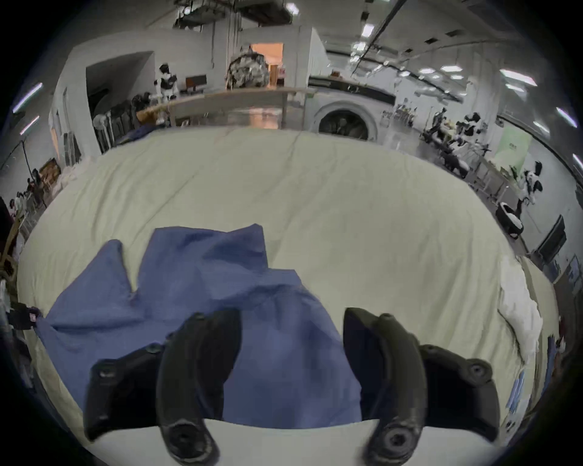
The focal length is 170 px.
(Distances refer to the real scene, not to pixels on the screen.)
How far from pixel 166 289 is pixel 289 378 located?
166 mm

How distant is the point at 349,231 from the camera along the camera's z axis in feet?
0.82

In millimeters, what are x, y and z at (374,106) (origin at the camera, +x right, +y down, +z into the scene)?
(532, -806, 824)

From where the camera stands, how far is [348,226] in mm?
259

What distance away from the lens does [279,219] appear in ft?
0.85

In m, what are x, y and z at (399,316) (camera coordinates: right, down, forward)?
(0.131, 0.101, 0.167)

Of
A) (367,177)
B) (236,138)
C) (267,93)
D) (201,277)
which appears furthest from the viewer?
(267,93)

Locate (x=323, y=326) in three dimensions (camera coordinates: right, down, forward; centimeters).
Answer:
(3.2, 9.2, 15.1)

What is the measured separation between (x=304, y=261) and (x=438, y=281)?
0.701 feet

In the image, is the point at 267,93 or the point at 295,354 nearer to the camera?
the point at 295,354

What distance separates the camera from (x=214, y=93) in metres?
0.61

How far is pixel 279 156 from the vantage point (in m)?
0.41

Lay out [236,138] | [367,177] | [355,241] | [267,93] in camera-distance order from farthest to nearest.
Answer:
[267,93], [236,138], [367,177], [355,241]

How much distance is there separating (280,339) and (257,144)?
0.50 metres

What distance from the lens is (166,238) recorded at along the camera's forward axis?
7.98 inches

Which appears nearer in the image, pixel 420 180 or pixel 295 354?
pixel 295 354

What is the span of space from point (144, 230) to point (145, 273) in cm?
10.1

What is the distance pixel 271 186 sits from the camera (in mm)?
317

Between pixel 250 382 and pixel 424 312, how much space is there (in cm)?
22.1

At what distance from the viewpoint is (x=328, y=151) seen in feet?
1.51

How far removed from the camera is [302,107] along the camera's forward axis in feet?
3.16

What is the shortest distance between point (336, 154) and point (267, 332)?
46.4 cm

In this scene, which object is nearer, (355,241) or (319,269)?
(319,269)
